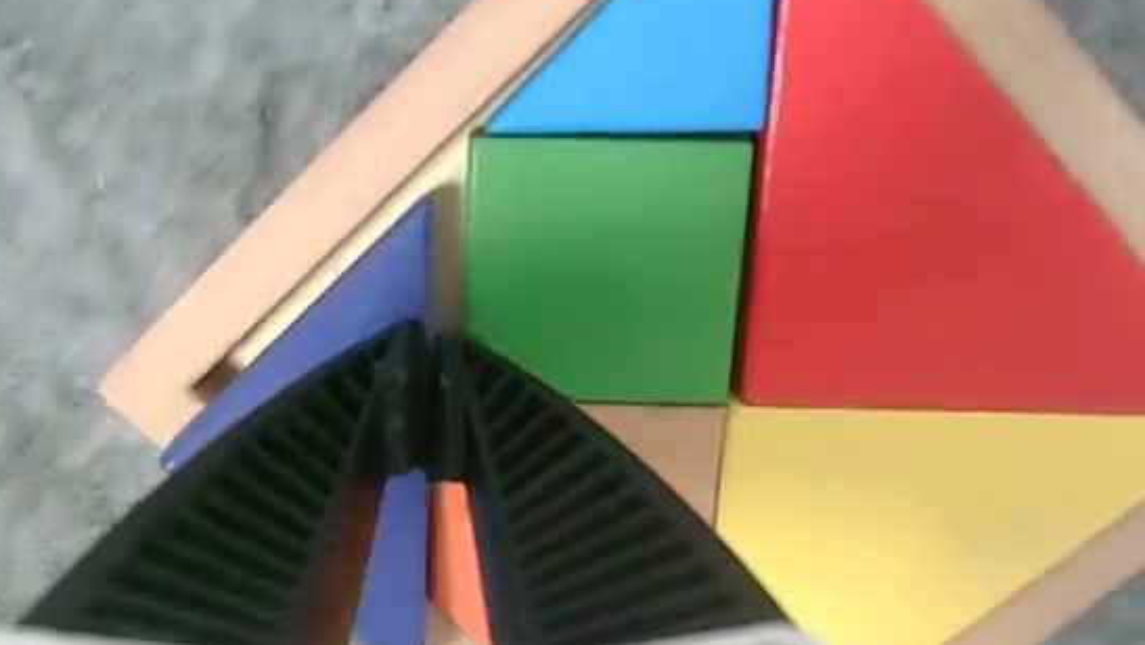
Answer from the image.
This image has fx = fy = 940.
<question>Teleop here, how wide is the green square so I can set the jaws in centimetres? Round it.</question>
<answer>roughly 3 centimeters</answer>
